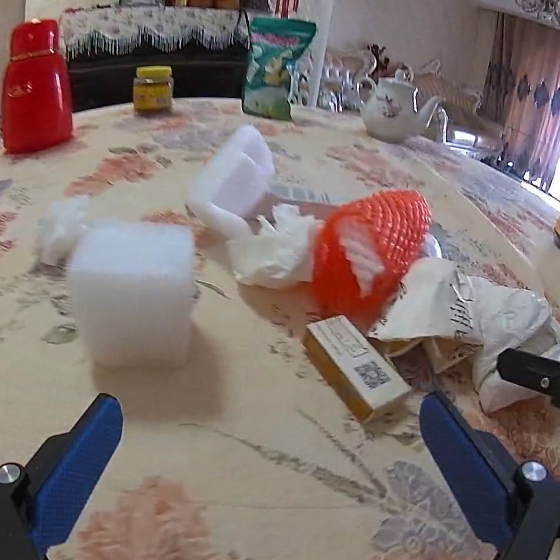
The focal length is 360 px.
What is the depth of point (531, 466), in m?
0.062
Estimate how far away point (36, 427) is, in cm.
15.0
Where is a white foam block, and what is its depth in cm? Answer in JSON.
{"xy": [132, 296], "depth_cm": 16.0}
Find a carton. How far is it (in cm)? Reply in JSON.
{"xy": [355, 367], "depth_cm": 19.2}
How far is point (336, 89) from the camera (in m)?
2.777
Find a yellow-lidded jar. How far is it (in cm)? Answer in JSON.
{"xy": [153, 89], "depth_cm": 64.0}
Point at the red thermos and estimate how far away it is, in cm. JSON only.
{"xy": [35, 87], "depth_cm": 42.3}
